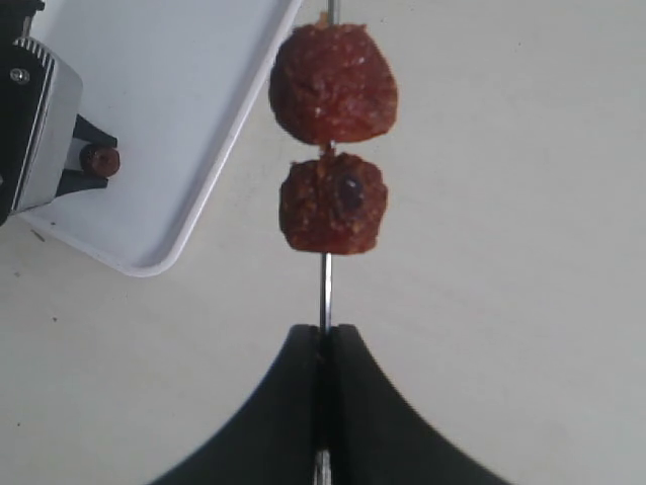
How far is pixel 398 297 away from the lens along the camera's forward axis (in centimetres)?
31.8

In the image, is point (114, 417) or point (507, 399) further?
point (114, 417)

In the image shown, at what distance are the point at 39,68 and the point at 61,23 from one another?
0.613 feet

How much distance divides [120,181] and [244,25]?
141 millimetres

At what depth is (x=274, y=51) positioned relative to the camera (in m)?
0.338

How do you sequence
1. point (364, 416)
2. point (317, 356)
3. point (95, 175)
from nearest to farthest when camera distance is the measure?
point (364, 416) < point (317, 356) < point (95, 175)

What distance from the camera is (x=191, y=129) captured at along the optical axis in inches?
13.72

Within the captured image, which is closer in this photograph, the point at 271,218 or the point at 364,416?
the point at 364,416

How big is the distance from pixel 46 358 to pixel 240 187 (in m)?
0.187

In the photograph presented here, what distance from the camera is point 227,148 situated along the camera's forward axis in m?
0.339

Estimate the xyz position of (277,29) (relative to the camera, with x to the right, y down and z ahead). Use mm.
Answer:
(-31, -146, 339)

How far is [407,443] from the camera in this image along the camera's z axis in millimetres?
72

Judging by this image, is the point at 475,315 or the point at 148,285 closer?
the point at 475,315

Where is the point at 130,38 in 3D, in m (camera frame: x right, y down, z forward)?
(-0.141, -0.149, 0.363)

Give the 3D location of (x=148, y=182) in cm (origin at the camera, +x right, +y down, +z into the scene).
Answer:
(-12.3, -4.2, 35.2)

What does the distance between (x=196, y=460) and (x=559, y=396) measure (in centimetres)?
28.4

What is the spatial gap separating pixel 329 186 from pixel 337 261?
0.227 meters

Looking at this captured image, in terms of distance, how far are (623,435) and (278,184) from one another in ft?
0.833

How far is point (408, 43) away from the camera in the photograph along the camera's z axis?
326mm

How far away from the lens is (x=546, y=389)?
0.299 metres

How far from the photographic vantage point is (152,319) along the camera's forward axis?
0.350 metres

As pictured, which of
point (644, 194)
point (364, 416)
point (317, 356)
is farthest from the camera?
point (644, 194)

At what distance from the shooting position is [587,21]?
0.306 m
